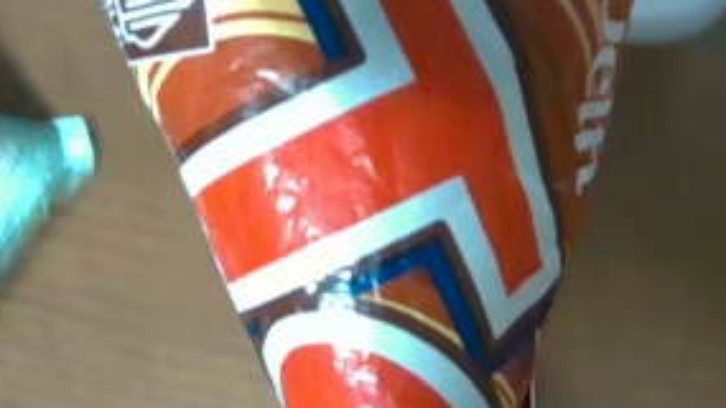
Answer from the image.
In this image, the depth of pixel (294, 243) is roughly 2.5 in.
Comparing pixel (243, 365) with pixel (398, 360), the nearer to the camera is pixel (398, 360).
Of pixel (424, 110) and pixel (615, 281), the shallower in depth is pixel (424, 110).
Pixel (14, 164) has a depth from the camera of 7.8 in.
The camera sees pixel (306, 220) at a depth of 2.5 in.
